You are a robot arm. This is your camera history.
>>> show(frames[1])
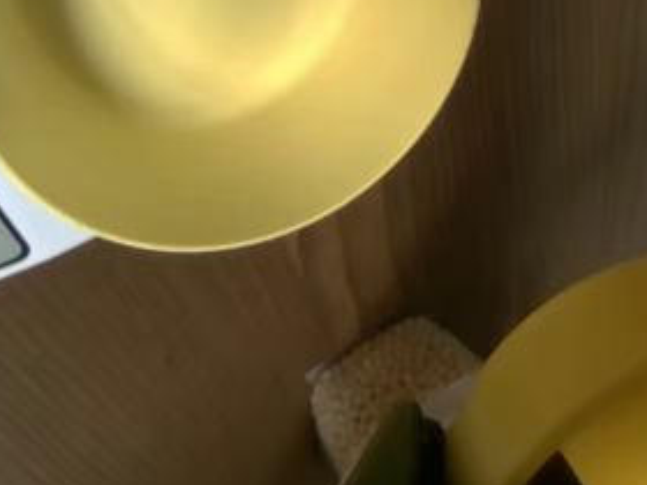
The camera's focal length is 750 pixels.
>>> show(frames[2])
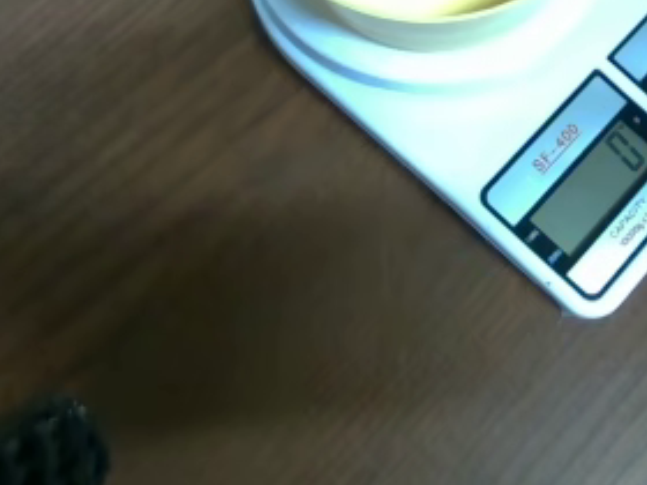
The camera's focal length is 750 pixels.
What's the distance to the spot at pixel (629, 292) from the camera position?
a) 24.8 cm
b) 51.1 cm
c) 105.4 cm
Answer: a)
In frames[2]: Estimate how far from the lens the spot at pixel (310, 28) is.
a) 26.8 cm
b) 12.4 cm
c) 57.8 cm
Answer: a)
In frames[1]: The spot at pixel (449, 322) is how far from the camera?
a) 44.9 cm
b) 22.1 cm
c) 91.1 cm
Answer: a)
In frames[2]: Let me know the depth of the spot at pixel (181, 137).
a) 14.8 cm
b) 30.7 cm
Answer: b)
